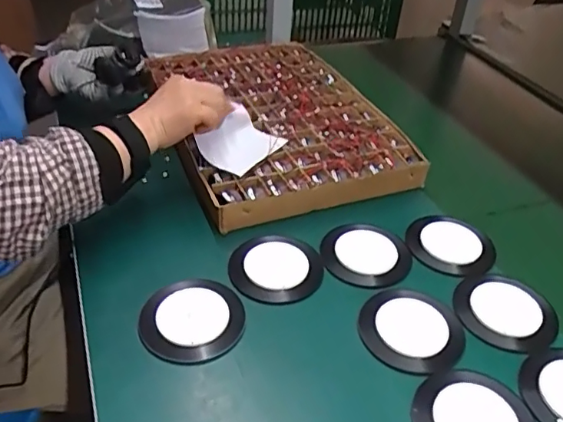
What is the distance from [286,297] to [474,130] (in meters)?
0.915

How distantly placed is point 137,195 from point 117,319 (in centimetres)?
17.2

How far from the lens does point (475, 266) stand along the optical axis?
0.610 meters

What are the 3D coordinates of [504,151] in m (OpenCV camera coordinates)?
(0.532, -0.142, 1.286)

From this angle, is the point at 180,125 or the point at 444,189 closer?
the point at 180,125

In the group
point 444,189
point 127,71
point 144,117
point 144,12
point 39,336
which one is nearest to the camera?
point 144,117

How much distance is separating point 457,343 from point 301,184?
0.253 m

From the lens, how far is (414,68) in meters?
1.337

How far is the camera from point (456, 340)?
1.704 ft

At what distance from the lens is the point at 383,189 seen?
0.689 metres

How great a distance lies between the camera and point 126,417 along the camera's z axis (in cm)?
44.5

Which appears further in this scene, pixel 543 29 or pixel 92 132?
pixel 543 29

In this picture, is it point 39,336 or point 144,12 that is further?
point 144,12

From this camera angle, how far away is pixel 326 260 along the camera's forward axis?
1.971ft

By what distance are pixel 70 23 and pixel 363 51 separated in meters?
0.666

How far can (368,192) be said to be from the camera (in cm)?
68.3

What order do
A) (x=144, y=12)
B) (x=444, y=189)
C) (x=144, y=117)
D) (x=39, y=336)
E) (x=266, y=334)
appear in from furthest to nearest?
(x=444, y=189), (x=144, y=12), (x=39, y=336), (x=144, y=117), (x=266, y=334)

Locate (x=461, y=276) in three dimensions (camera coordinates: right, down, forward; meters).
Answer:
(0.202, 0.074, 0.604)

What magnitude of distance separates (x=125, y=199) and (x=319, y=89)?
36.9 cm

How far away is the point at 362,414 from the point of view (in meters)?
0.460

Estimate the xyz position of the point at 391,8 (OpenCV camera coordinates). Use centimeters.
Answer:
(36.1, -66.7, 177.0)

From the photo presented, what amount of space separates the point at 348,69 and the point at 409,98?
179 millimetres

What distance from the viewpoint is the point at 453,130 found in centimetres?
130.7
